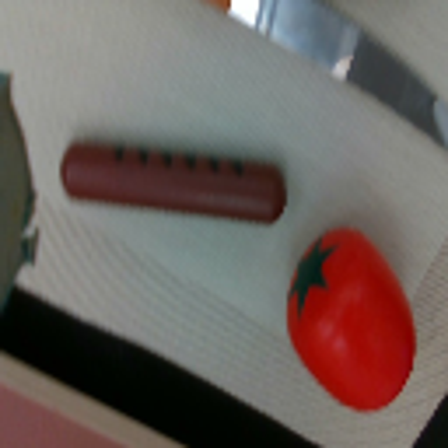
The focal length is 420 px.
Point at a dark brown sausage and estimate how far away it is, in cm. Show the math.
Position in the image: (173, 180)
Endpoints: (61, 166), (286, 196)
Apparent size = √((286 - 61)² + (196 - 166)²) = 227 px
Real size ≈ 10.1 cm
Distance = focal length · real size / apparent size = 420 · 10.1 / 227 = 18.7 cm
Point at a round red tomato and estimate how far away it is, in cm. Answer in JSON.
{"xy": [355, 320], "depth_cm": 17.6}
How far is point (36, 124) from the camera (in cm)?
19.7
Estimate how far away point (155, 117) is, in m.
0.194
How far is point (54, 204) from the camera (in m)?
0.208
